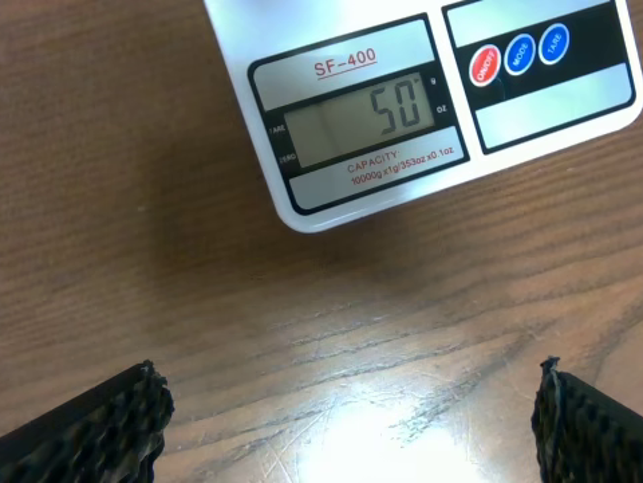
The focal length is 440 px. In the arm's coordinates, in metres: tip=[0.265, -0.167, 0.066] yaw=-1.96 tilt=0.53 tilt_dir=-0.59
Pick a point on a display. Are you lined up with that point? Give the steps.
Display: pixel (383, 112)
Where the gripper would land: (331, 343)
Offset right in the image ≈ 0.017 m
Offset up in the image ≈ 0.084 m
Image right, in the arm's axes = (cos(yaw), sin(yaw)) = (cos(-1.96), sin(-1.96)) = (-0.379, -0.925)
Image up, in the arm's axes = (-sin(yaw), cos(yaw)) = (0.925, -0.379)
Move = offset right × image right + offset up × image up = 0.017 × (-0.379, -0.925) + 0.084 × (0.925, -0.379) = (0.071, -0.048) m
Goal = tip + move = (0.265, -0.167) + (0.071, -0.048) = (0.336, -0.215) m
Distance to move = √(0.071² + (-0.048)²) = 0.086 m
Lined up (within 0.02 m)? 0.086 ≥ 0.02, so no
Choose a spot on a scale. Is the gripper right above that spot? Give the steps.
Scale: pixel (403, 95)
Where the gripper would land: (331, 343)
Offset right in the image ≈ 0.024 m
Offset up in the image ≈ 0.089 m
Image right, in the arm's axes = (cos(yaw), sin(yaw)) = (cos(-1.96), sin(-1.96)) = (-0.379, -0.925)
Image up, in the arm's axes = (-sin(yaw), cos(yaw)) = (0.925, -0.379)
Move = offset right × image right + offset up × image up = 0.024 × (-0.379, -0.925) + 0.089 × (0.925, -0.379) = (0.073, -0.056) m
Goal = tip + move = (0.265, -0.167) + (0.073, -0.056) = (0.338, -0.223) m
Distance to move = √(0.073² + (-0.056)²) = 0.092 m
Lined up (within 0.02 m)? 0.092 ≥ 0.02, so no
